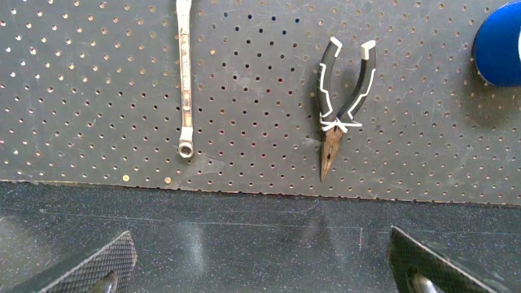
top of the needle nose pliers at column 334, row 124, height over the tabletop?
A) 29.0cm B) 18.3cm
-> B) 18.3cm
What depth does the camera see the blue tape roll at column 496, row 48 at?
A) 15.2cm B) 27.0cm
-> B) 27.0cm
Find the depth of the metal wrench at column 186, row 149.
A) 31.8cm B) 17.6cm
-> A) 31.8cm
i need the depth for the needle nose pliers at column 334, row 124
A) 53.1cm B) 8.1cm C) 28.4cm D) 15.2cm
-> C) 28.4cm
